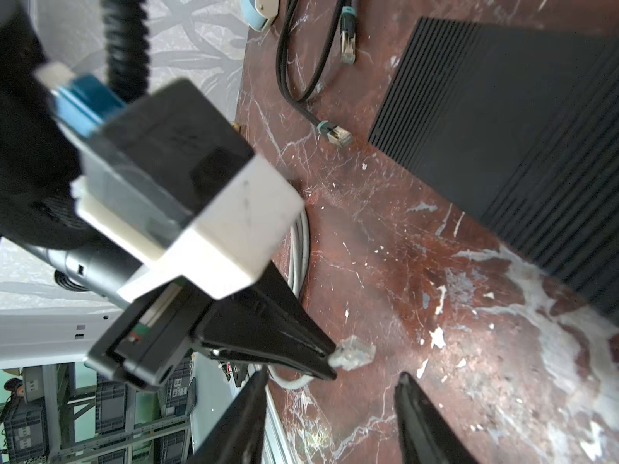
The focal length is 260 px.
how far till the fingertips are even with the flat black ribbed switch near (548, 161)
0.029 m
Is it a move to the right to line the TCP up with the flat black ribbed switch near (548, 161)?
Yes
